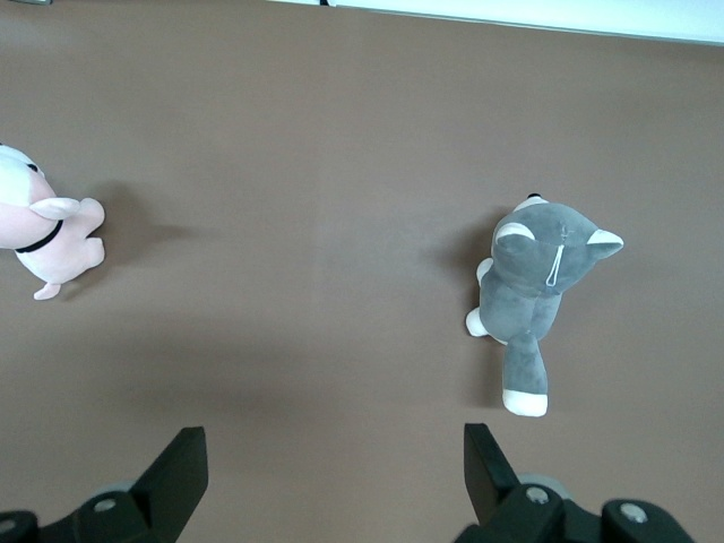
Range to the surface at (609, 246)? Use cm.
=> 47.9 cm.
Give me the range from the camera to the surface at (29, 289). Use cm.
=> 61.7 cm.
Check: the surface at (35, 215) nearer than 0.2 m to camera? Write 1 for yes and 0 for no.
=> 0
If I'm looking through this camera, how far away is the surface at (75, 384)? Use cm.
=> 61.8 cm.
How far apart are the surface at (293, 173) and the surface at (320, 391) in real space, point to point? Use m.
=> 0.317 m.
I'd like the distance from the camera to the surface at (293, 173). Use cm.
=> 63.1 cm.
